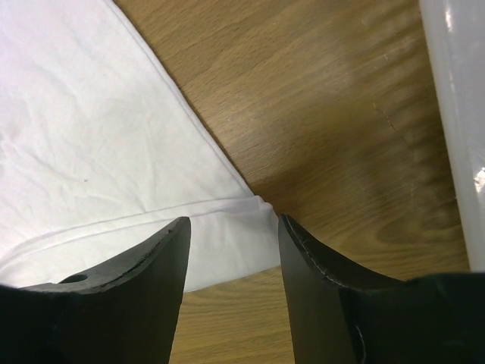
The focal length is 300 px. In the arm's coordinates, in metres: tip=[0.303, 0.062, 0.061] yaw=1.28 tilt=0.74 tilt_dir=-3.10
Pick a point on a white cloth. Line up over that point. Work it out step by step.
White cloth: pixel (108, 157)
Going straight down, the gripper lands at: (252, 205)
Error right in the image ≈ -0.098 m
Error up in the image ≈ 0.028 m
Image right, in the arm's axes = (cos(yaw), sin(yaw)) = (cos(1.28), sin(1.28)) = (0.287, 0.958)
Image up, in the arm's axes = (-sin(yaw), cos(yaw)) = (-0.958, 0.287)
Move = error right · image right + error up · image up = -0.098 · (0.287, 0.958) + 0.028 · (-0.958, 0.287) = (-0.055, -0.086) m
Target = tip + move = (0.303, 0.062) + (-0.055, -0.086) = (0.248, -0.024) m
Distance to move = √((-0.055)² + (-0.086)²) = 0.102 m
Lined up before the move (within 0.02 m)? 0.102 ≥ 0.02, so no
